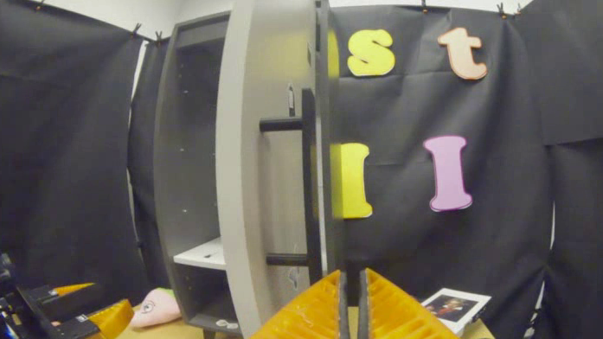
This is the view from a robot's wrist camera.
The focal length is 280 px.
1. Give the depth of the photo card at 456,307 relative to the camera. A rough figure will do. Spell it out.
Fifty-seven centimetres
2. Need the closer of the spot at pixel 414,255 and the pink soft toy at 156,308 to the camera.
The pink soft toy at 156,308
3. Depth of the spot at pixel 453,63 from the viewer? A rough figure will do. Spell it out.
Eighty-four centimetres
